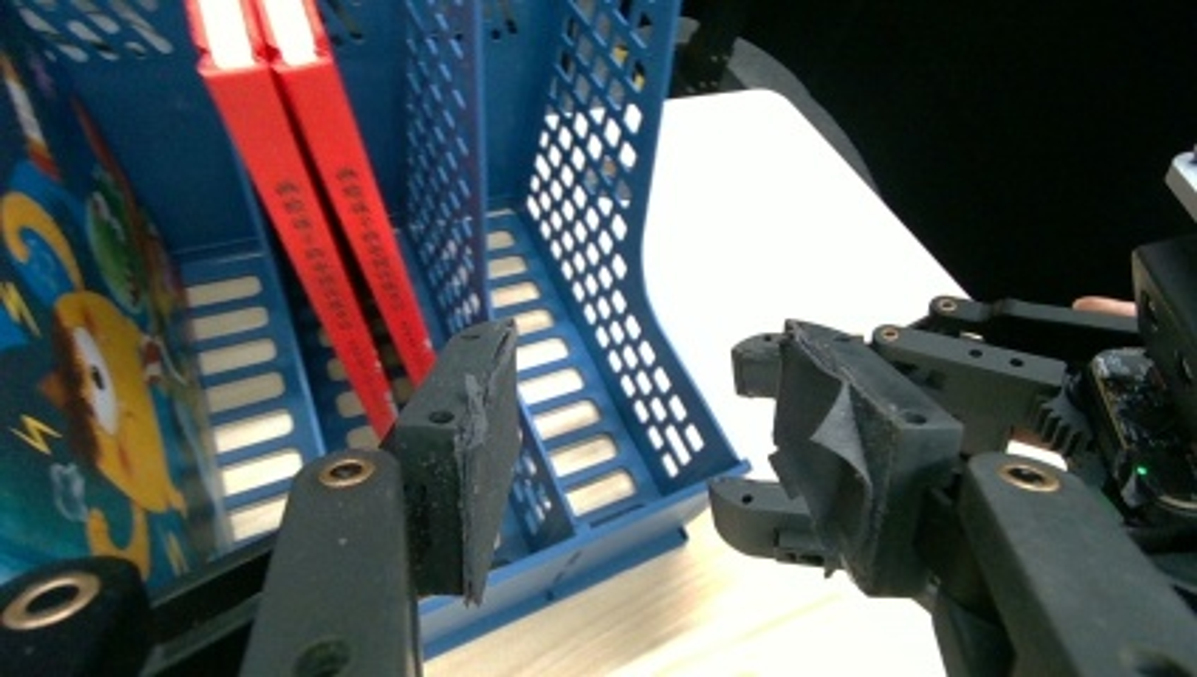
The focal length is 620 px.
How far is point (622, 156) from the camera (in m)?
0.305
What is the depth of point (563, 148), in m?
0.358
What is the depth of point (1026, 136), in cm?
101.2
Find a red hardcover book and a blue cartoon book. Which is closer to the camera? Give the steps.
Red hardcover book: pixel (343, 184), depth ≈ 14.9 cm
Blue cartoon book: pixel (111, 486), depth ≈ 18.0 cm
Comparison: 14.9 < 18.0
Answer: red hardcover book
